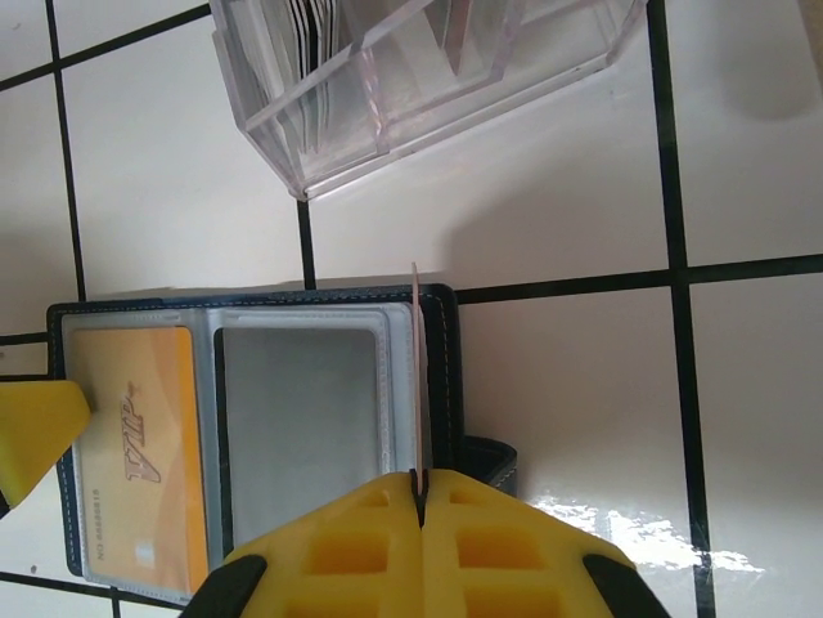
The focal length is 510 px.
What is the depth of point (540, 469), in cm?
13.2
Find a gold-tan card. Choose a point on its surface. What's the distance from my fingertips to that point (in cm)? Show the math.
Where the fingertips would meet: at (422, 502), depth ~ 9.3 cm
Gold-tan card: at (138, 449), depth ~ 16.8 cm
Forward = object depth - fingertip depth = 16.8 - 9.3 = 7.5 cm
Right of the fingertips ~ -9.3 cm
Down from the fingertips ~ 1.1 cm
Straight-line distance = sqrt(forward**2 + right**2 + down**2) = sqrt(7.5**2 + (-9.3)**2 + 1.1**2) = 12.0 cm
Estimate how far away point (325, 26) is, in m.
0.10
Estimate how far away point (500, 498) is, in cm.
7.8
